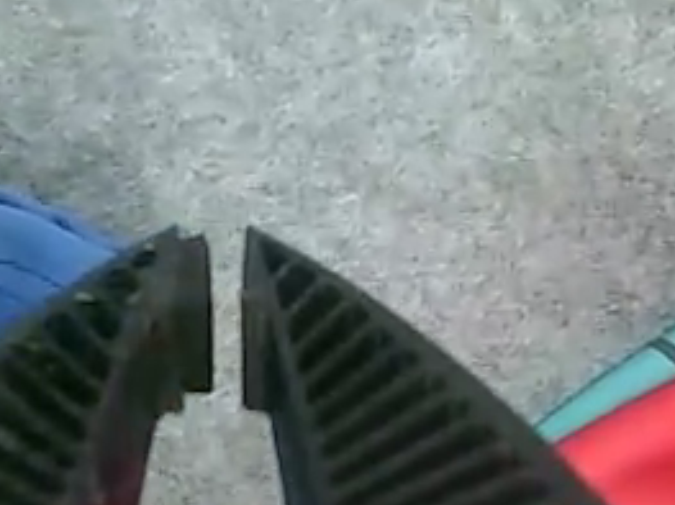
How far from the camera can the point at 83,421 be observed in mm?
103

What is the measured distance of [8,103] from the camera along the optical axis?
0.689 ft

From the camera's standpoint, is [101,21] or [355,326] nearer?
[355,326]

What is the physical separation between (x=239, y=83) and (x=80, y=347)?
10.9 cm

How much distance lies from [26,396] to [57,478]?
1.2 centimetres

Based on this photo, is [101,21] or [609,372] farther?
[609,372]

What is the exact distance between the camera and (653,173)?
0.236 meters

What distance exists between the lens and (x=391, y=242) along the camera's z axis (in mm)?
233

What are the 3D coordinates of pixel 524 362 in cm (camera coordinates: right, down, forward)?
(3.9, 2.3, 25.0)

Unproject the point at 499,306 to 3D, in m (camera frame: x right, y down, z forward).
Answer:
(0.033, 0.011, 0.243)

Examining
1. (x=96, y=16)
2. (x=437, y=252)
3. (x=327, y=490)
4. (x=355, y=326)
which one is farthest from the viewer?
(x=437, y=252)

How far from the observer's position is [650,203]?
239 millimetres

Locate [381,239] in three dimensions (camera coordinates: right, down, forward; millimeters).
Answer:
(9, -3, 233)

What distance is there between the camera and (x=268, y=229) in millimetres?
228

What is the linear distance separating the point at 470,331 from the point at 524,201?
0.098 ft

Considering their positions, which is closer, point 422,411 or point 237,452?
point 422,411

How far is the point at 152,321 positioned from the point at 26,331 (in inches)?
0.53

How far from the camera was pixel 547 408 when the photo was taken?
255 millimetres

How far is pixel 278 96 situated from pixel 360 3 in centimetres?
2.3

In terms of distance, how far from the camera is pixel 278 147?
0.222 metres

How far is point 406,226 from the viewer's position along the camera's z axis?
233 mm

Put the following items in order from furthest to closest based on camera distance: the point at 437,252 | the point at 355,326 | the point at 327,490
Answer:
the point at 437,252 → the point at 355,326 → the point at 327,490

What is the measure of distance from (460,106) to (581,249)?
0.134 ft
